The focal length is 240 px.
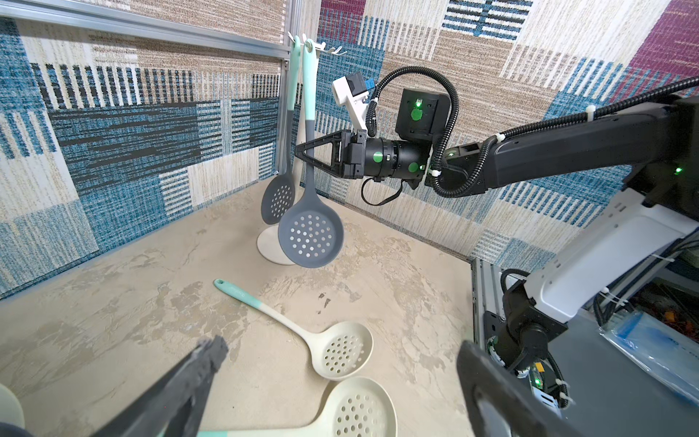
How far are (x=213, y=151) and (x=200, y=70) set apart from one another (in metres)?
0.186

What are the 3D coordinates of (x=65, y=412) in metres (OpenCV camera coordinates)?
(-0.325, 0.224, 0.291)

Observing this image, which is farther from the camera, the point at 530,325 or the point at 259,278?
the point at 259,278

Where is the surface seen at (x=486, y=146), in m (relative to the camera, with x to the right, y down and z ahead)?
(0.198, -0.081, 0.325)

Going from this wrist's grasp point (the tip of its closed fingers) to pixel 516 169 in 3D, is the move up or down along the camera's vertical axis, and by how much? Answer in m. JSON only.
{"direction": "up", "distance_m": 0.104}

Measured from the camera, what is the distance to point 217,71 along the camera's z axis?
592 millimetres

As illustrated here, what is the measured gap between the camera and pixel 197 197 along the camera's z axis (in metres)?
0.672

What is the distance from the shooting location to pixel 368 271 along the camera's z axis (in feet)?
1.950

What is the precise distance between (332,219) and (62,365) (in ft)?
1.332

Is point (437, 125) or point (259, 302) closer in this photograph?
point (437, 125)

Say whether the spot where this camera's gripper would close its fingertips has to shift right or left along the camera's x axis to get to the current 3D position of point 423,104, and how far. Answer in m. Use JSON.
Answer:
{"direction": "right", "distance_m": 0.121}

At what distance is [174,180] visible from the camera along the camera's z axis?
597 millimetres

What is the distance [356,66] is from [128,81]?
0.524 meters

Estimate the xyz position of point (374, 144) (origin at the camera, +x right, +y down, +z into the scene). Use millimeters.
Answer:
(55, -97, 370)

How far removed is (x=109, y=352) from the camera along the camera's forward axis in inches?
13.78

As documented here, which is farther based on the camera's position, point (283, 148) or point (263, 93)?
point (283, 148)

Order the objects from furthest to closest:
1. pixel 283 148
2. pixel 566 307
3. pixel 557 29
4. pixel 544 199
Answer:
pixel 283 148, pixel 544 199, pixel 557 29, pixel 566 307

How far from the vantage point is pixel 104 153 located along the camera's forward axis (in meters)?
0.454

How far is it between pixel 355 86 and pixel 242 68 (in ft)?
1.449

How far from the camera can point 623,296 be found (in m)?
0.602

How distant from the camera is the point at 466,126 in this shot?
0.625 m

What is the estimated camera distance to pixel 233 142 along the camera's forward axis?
0.718m

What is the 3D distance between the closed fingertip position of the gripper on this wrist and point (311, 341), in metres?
0.364

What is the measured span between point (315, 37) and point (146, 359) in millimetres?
792

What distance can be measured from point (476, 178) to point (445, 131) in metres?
0.075

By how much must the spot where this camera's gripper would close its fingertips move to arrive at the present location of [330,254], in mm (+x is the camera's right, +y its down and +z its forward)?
(-12, 10, 279)

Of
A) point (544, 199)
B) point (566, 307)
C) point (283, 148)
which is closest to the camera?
point (566, 307)
